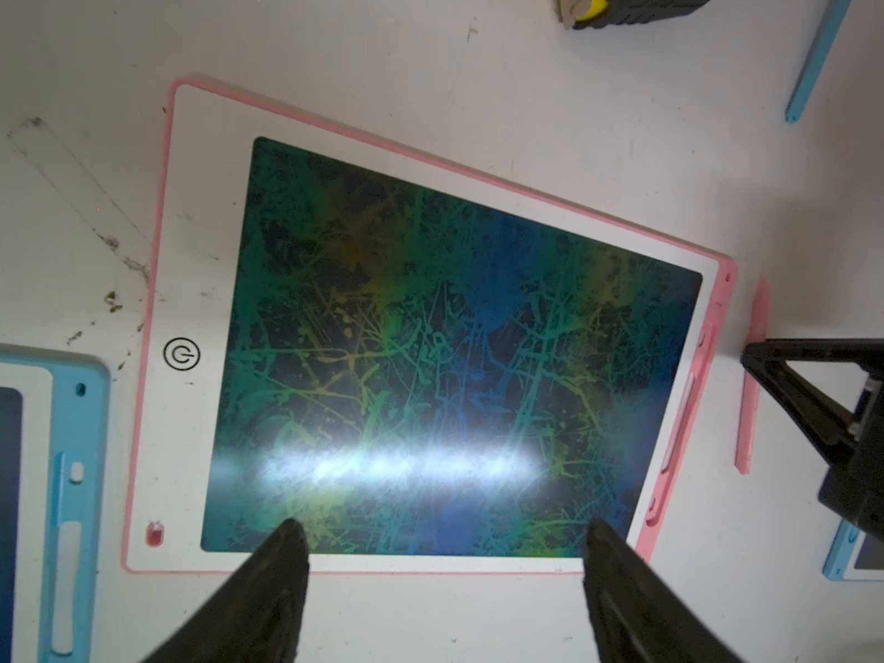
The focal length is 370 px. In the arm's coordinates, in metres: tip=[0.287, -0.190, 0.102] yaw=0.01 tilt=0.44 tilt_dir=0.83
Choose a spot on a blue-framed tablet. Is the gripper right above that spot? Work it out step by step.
Blue-framed tablet: pixel (11, 408)
Spot straight below the gripper: (390, 412)
Offset right in the image ≈ -0.141 m
Offset up in the image ≈ 0.017 m
Image right, in the arm's axes = (cos(yaw), sin(yaw)) = (cos(0.01), sin(0.01)) = (1.000, 0.010)
Image up, in the arm's axes = (-sin(yaw), cos(yaw)) = (-0.010, 1.000)
Move = offset right × image right + offset up × image up = -0.141 × (1.000, 0.010) + 0.017 × (-0.010, 1.000) = (-0.141, 0.016) m
New position = tip + move = (0.287, -0.190) + (-0.141, 0.016) = (0.146, -0.174) m
Length of the move = √((-0.141)² + 0.016²) = 0.142 m
Lined up (within 0.02 m)? 0.142 ≥ 0.02, so no
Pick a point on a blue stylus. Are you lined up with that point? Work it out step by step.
Blue stylus: pixel (792, 116)
Spot straight below the gripper: (390, 412)
Offset right in the image ≈ 0.231 m
Offset up in the image ≈ 0.144 m
Image right, in the arm's axes = (cos(yaw), sin(yaw)) = (cos(0.01), sin(0.01)) = (1.000, 0.010)
Image up, in the arm's axes = (-sin(yaw), cos(yaw)) = (-0.010, 1.000)
Move = offset right × image right + offset up × image up = 0.231 × (1.000, 0.010) + 0.144 × (-0.010, 1.000) = (0.230, 0.146) m
New position = tip + move = (0.287, -0.190) + (0.230, 0.146) = (0.517, -0.044) m
Length of the move = √(0.230² + 0.146²) = 0.272 m
Lined up (within 0.02 m)? 0.272 ≥ 0.02, so no
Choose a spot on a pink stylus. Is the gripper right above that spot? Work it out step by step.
Pink stylus: pixel (758, 321)
Spot straight below the gripper: (390, 412)
Offset right in the image ≈ 0.229 m
Offset up in the image ≈ 0.033 m
Image right, in the arm's axes = (cos(yaw), sin(yaw)) = (cos(0.01), sin(0.01)) = (1.000, 0.010)
Image up, in the arm's axes = (-sin(yaw), cos(yaw)) = (-0.010, 1.000)
Move = offset right × image right + offset up × image up = 0.229 × (1.000, 0.010) + 0.033 × (-0.010, 1.000) = (0.229, 0.035) m
New position = tip + move = (0.287, -0.190) + (0.229, 0.035) = (0.516, -0.155) m
Length of the move = √(0.229² + 0.035²) = 0.232 m
Lined up (within 0.02 m)? 0.232 ≥ 0.02, so no
